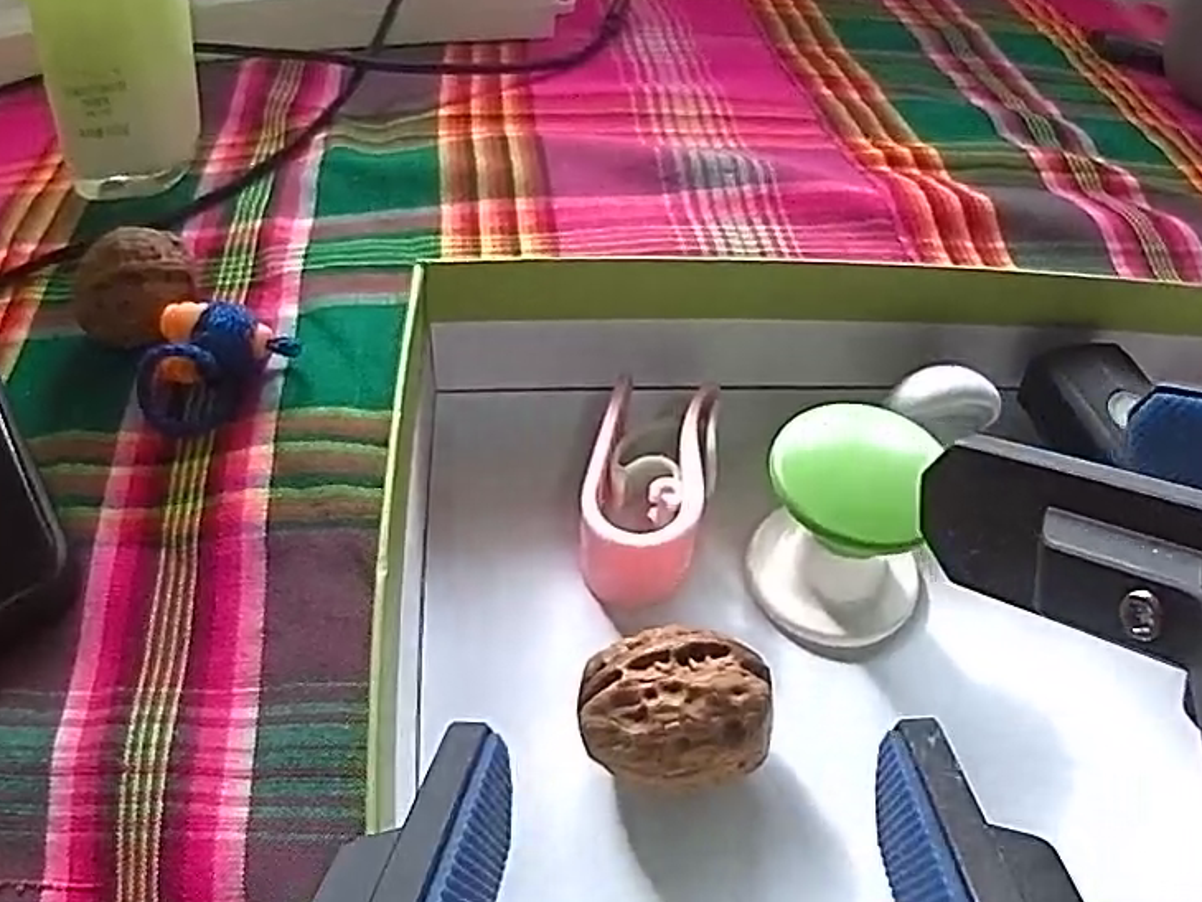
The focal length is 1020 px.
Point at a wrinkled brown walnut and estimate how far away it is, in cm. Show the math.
Location: (676, 704)
Opposite edges: (577, 707), (770, 707)
Size in the image = 770 − 577 = 193 px
Real size ≈ 2.9 cm
Distance = focal length × real size / size in the image = 1020 × 2.9 / 193 = 15.3 cm
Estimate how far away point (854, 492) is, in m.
0.167
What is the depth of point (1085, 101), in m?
0.375
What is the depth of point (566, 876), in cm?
14.9
